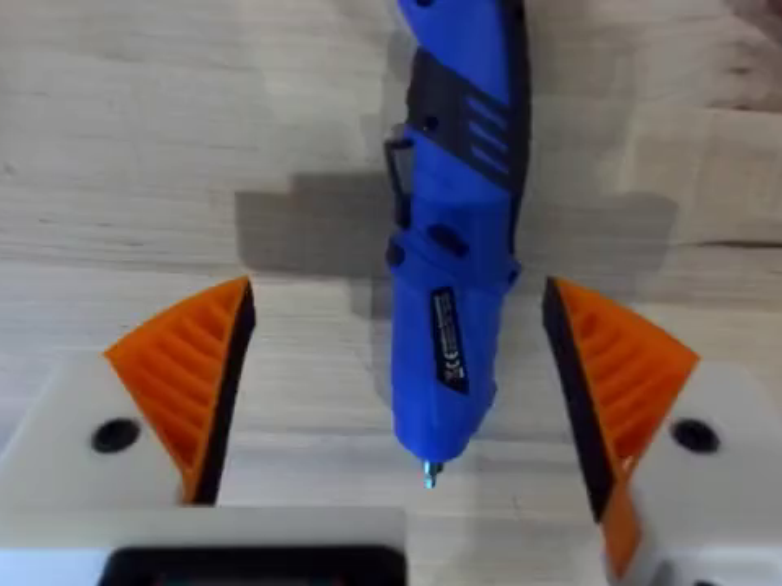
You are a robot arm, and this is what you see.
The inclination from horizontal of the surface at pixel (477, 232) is 11 degrees.
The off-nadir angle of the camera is 27 degrees.
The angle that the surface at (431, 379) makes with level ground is 12 degrees.
